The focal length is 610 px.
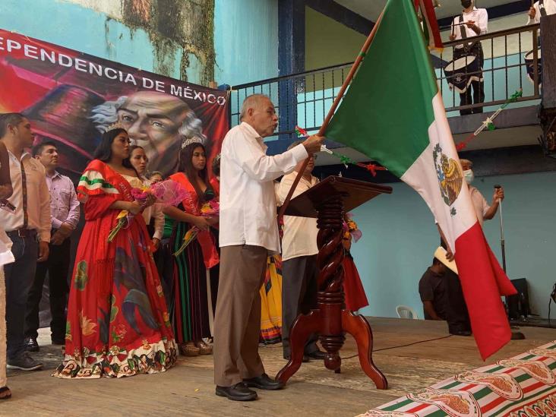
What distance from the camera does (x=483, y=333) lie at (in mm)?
2166

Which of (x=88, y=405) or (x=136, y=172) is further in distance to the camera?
(x=136, y=172)

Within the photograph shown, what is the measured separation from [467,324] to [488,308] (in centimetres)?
337

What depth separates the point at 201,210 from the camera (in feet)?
14.7

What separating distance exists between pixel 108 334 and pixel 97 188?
88 cm

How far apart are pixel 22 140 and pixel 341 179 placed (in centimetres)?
268

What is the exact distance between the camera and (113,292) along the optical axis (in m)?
3.70

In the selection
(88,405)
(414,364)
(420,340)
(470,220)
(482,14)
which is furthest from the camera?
(482,14)

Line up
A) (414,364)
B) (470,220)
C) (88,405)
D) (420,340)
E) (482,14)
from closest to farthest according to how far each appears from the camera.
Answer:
(470,220), (88,405), (414,364), (420,340), (482,14)

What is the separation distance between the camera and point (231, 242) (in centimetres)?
289

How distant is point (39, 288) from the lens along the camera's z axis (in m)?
4.87

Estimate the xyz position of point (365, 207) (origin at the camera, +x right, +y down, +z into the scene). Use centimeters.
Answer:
(145, -1, 1009)

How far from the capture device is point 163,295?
4086 mm

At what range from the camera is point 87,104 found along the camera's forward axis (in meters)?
5.32

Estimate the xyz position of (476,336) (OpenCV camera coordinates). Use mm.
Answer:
(718, 464, 2199)

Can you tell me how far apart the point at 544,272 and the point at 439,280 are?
7.05 ft

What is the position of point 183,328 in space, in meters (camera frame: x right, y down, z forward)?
(-0.68, 0.86, 4.35)

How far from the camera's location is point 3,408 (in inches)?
110

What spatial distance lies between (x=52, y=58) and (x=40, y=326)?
2.26 meters

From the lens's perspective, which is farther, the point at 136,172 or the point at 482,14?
the point at 482,14

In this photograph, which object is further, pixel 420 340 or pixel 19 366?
pixel 420 340

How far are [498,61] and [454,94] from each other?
1.87 m

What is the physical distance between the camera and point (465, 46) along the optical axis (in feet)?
24.3
